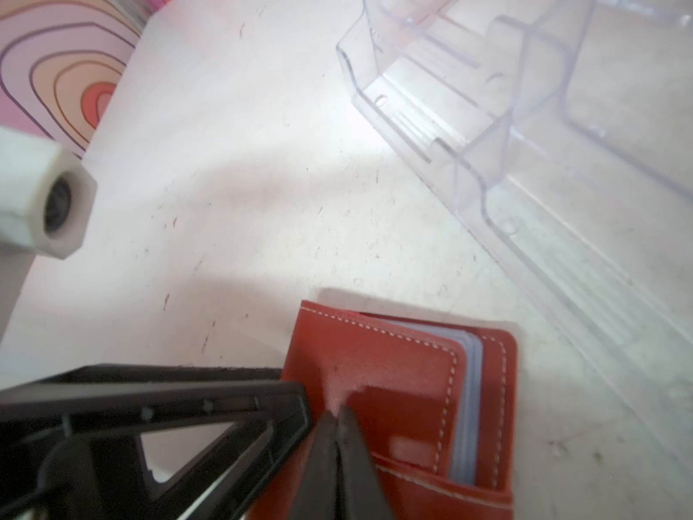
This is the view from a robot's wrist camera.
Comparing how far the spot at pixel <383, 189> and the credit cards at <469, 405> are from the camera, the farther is the spot at pixel <383, 189>.
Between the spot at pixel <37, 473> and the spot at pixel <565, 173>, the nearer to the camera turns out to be the spot at pixel <37, 473>.
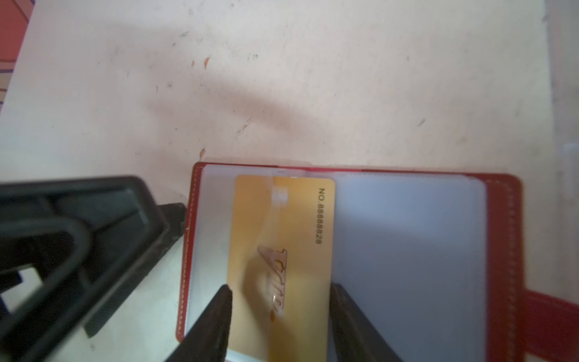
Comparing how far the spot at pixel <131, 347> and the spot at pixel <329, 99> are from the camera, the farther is the spot at pixel <131, 347>.
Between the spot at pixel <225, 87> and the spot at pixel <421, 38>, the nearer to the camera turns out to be the spot at pixel <421, 38>.
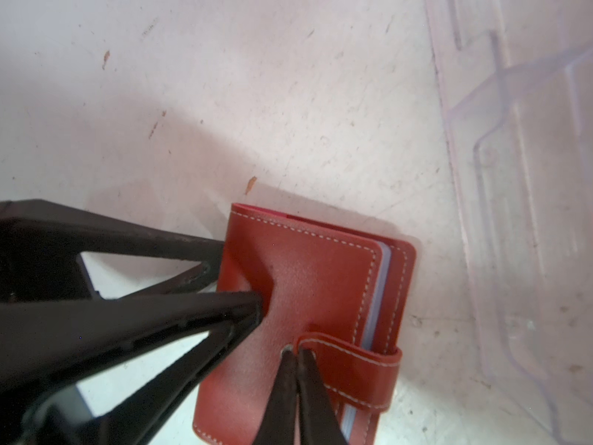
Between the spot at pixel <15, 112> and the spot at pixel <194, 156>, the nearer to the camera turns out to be the spot at pixel <194, 156>.
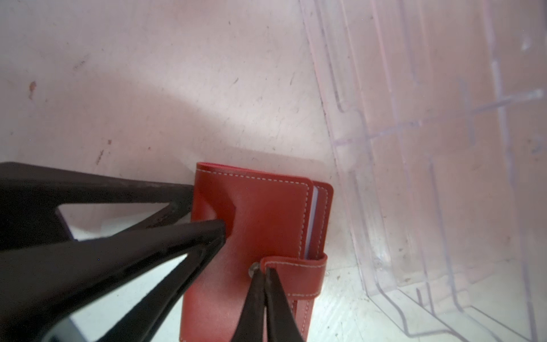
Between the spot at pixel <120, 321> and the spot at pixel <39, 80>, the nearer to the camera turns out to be the spot at pixel <120, 321>.
